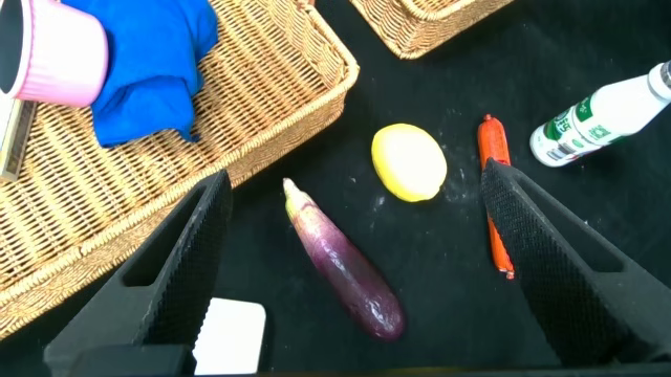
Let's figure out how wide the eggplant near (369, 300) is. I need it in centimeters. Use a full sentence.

In reality, the eggplant near (369, 300) is 4 centimeters wide.

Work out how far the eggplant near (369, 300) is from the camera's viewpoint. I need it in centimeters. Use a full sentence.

Along the camera's viewing axis, the eggplant near (369, 300) is 28 centimeters out.

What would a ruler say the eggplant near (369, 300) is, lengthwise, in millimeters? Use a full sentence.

Judging from the image, the eggplant near (369, 300) is about 171 millimeters long.

